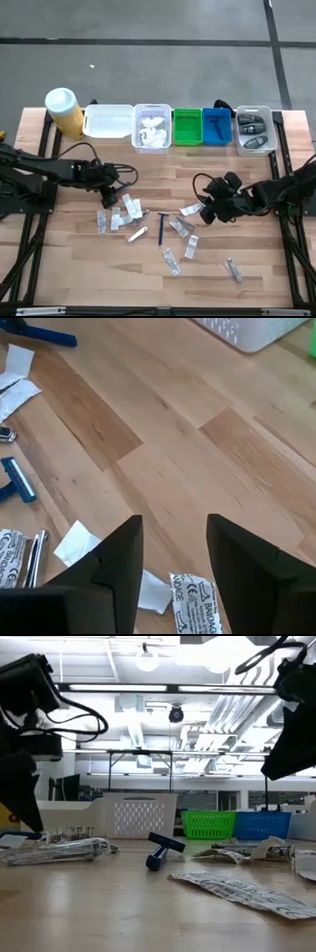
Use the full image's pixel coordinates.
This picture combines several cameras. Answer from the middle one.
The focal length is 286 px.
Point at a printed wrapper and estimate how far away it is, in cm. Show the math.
Position in the image: (192, 594)
Edges: (173, 606), (216, 601)
Apparent size = √((216 - 173)² + (606 - 601)²) = 43 px
True size ≈ 2.6 cm
Distance from the camera = focal length · true size / apparent size = 286 · 2.6 / 43 = 17.3 cm
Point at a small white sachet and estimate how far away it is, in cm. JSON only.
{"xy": [74, 543], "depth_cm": 19.9}
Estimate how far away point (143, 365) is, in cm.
29.1
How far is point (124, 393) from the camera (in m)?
0.27
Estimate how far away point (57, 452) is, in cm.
24.7
